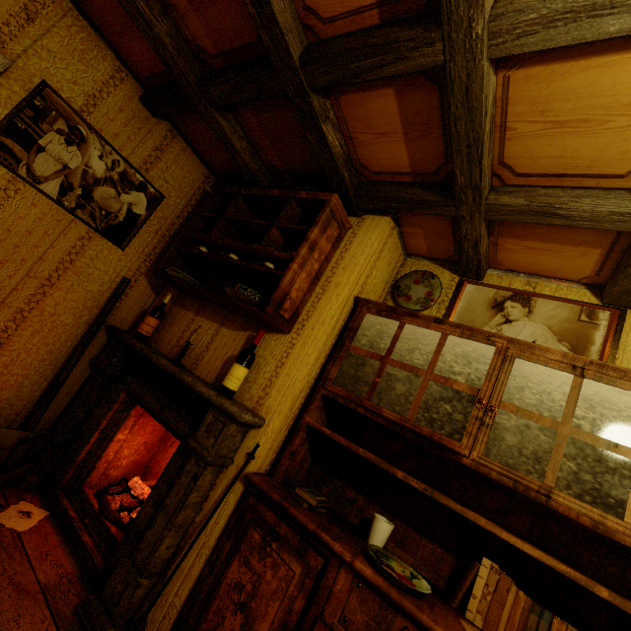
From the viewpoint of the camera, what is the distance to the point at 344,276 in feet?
7.09

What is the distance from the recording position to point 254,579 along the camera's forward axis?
145cm

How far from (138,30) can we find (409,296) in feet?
8.33

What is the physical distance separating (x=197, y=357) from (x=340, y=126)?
1.84 m

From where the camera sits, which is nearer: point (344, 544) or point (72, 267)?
point (344, 544)

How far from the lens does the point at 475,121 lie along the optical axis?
137 centimetres

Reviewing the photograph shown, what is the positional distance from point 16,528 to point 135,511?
2.02 ft

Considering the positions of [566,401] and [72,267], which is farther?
[72,267]

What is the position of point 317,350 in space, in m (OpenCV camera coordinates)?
(0.02, 0.22, 1.98)

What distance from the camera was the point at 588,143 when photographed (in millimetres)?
1351

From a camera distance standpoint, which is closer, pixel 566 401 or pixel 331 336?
pixel 566 401

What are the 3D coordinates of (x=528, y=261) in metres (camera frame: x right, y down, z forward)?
(1.43, -0.36, 2.12)

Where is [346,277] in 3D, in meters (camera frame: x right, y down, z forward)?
(0.21, -0.26, 2.15)

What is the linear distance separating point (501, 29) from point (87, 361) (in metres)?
3.27

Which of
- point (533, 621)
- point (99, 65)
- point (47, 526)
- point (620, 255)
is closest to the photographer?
point (533, 621)

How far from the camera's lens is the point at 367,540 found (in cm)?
165

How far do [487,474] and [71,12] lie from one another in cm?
359

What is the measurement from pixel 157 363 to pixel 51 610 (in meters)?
1.29

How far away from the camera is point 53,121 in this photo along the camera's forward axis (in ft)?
6.84

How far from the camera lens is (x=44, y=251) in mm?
2230

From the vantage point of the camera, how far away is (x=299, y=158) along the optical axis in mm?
2311

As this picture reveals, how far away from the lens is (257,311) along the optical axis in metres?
1.93

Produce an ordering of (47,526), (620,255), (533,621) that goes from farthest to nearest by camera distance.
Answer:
(47,526) > (620,255) > (533,621)
